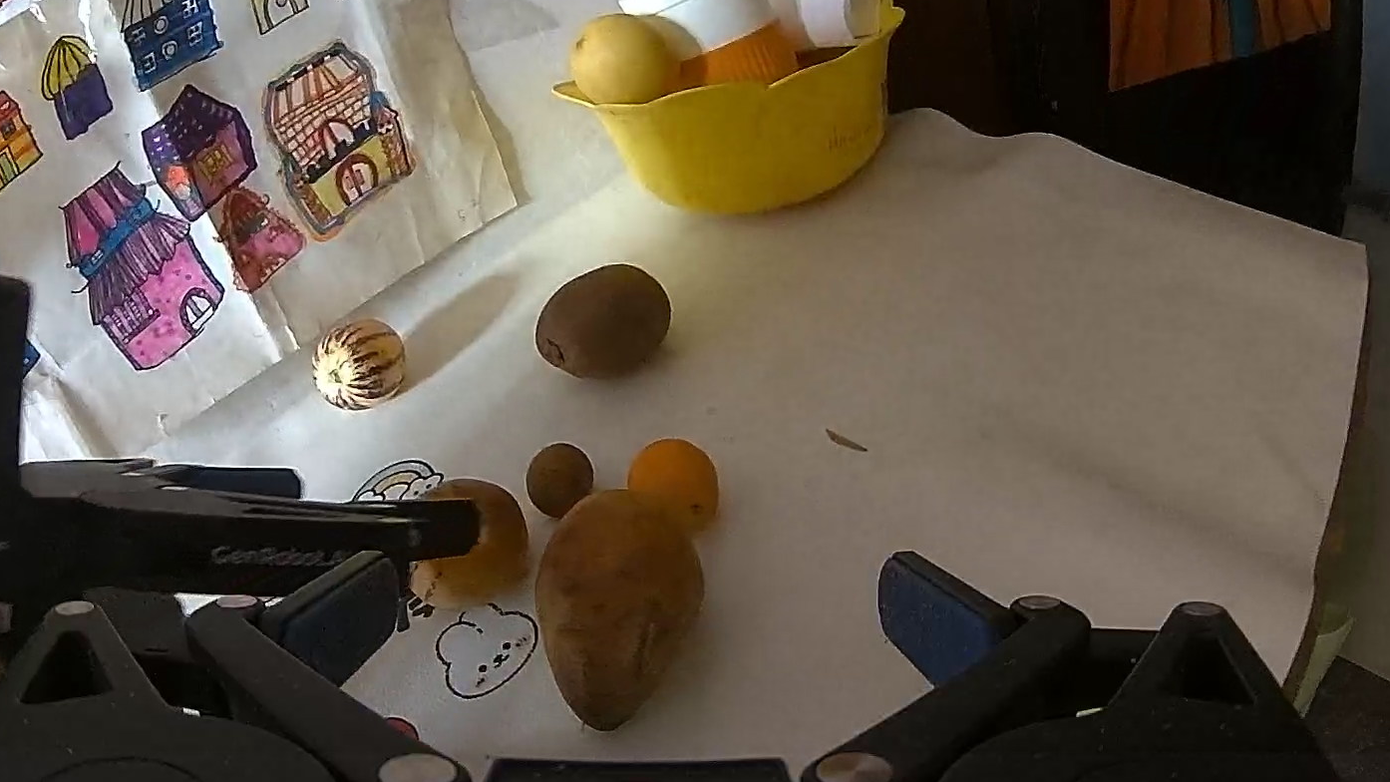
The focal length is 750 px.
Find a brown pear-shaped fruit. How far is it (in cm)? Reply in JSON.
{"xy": [617, 605], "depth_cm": 20.8}
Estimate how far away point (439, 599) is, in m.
0.256
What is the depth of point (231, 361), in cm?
39.6
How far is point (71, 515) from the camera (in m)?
0.130
